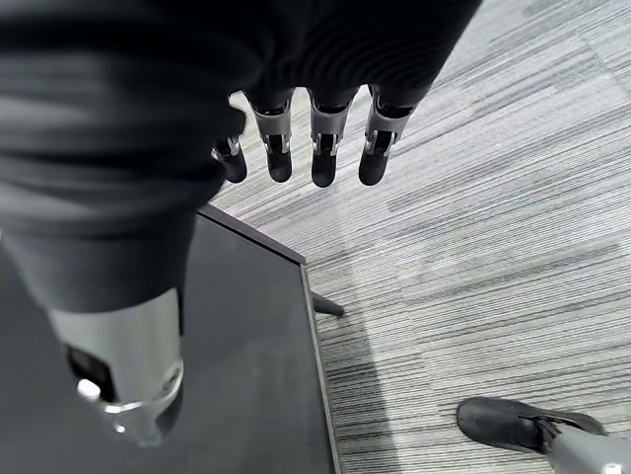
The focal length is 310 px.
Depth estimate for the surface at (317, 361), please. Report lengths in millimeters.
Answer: 376 mm
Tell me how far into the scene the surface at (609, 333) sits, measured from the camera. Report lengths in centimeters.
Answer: 44.2 cm
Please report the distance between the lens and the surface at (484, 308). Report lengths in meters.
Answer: 0.519 m
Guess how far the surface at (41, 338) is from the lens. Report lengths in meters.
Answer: 0.141 m
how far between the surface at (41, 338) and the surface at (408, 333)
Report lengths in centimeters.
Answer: 53.3 cm
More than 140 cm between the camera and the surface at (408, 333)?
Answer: no
